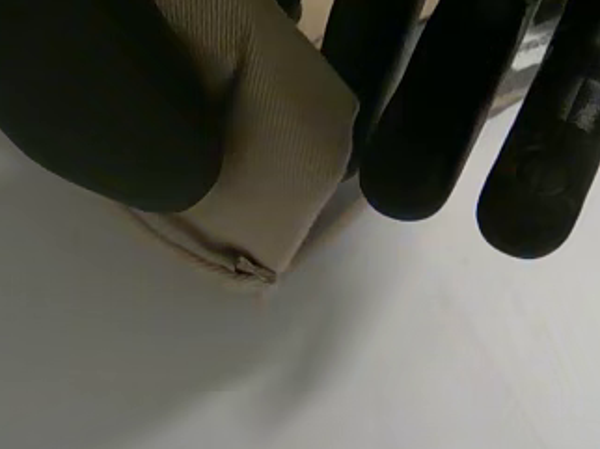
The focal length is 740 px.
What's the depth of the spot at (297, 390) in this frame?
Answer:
184 millimetres from the camera.
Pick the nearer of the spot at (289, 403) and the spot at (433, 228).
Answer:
Looks like the spot at (289, 403).
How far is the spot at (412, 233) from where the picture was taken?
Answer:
It's about 231 millimetres away.
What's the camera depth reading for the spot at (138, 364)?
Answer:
The spot at (138, 364) sits about 166 millimetres away.
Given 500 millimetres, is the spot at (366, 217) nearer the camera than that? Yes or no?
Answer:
Yes.
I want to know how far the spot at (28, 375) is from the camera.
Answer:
About 152 millimetres from the camera.
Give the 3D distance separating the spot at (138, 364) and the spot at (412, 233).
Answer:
It comes to 101 millimetres.
